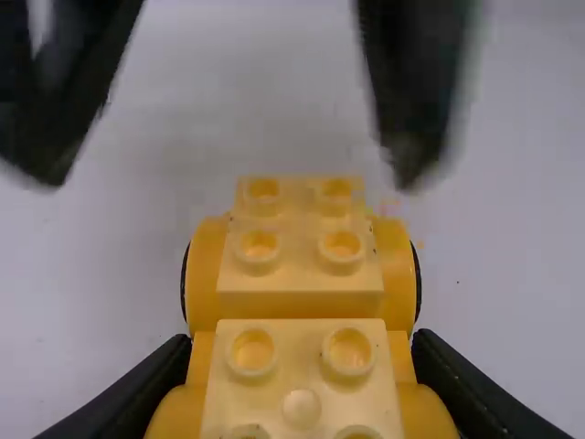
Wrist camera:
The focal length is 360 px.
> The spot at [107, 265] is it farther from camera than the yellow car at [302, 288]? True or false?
true
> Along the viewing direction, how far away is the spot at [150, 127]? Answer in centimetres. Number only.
17.3
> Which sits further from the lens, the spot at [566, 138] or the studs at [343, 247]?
spot at [566, 138]
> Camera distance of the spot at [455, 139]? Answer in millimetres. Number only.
169
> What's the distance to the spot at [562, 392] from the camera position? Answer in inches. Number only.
3.8
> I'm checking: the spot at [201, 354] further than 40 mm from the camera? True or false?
true
